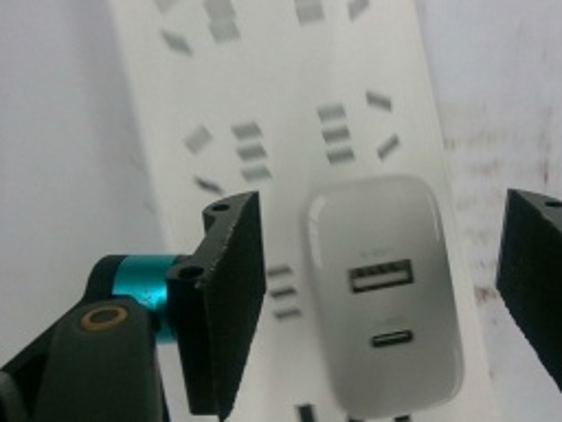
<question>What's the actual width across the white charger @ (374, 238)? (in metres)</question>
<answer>Roughly 0.039 m.</answer>
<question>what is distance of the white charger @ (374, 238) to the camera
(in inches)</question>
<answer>Roughly 5.5 in.</answer>
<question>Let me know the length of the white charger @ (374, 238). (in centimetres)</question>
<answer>Roughly 7.0 cm.</answer>
